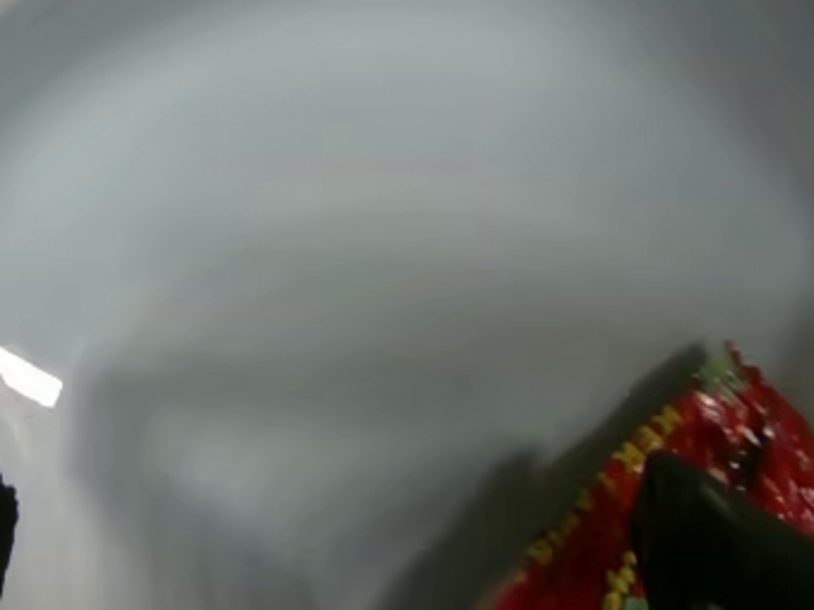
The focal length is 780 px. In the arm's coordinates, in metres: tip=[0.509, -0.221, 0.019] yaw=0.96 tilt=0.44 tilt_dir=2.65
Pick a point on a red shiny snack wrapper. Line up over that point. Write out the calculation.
Red shiny snack wrapper: at (570, 601)
Spot straight below the gripper: (324, 445)
Offset right in the image ≈ 0.034 m
Offset up in the image ≈ -0.019 m
Image right, in the arm's axes = (cos(yaw), sin(yaw)) = (cos(0.96), sin(0.96)) = (0.574, 0.819)
Image up, in the arm's axes = (-sin(yaw), cos(yaw)) = (-0.819, 0.574)
Move = offset right × image right + offset up × image up = 0.034 × (0.574, 0.819) + (-0.019) × (-0.819, 0.574) = (0.035, 0.017) m
Goal = tip + move = (0.509, -0.221) + (0.035, 0.017) = (0.544, -0.204) m
Length of the move = √(0.035² + 0.017²) = 0.039 m
Lined up to begin with (within 0.02 m)? 0.039 ≥ 0.02, so no
